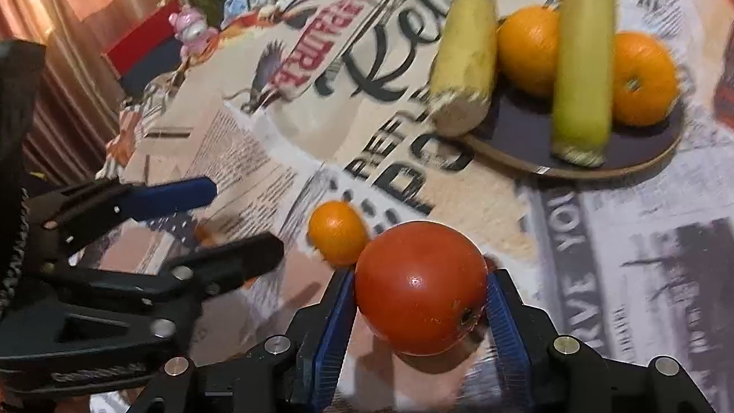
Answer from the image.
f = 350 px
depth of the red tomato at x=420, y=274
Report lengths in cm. 10.6 cm from the camera.
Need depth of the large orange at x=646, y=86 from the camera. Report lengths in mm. Close to 171 mm.
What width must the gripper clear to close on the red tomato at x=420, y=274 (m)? About 0.045 m, judging by the image.
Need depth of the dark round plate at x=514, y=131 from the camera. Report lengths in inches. It's about 8.5 in away.
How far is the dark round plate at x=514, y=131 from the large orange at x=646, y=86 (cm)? I'd say 9.2 cm.
